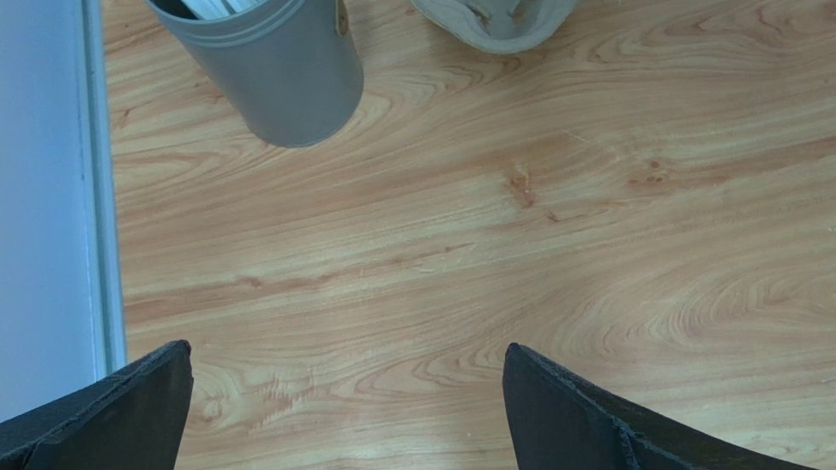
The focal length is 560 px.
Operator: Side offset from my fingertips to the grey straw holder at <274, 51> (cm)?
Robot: 4.5 to the left
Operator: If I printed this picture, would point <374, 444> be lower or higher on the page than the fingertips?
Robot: lower
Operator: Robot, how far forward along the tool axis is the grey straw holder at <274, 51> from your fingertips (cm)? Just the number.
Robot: 23.4
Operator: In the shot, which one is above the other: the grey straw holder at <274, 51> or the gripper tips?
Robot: the grey straw holder at <274, 51>
